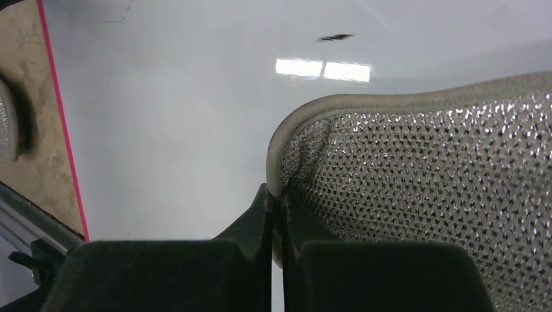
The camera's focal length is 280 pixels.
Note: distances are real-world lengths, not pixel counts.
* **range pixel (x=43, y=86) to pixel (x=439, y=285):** 0.352 meters
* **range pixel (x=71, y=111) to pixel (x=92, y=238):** 0.129 meters
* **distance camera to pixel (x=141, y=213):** 0.232 meters
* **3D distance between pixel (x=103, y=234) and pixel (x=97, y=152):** 0.084 meters
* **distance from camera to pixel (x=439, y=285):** 0.030 meters
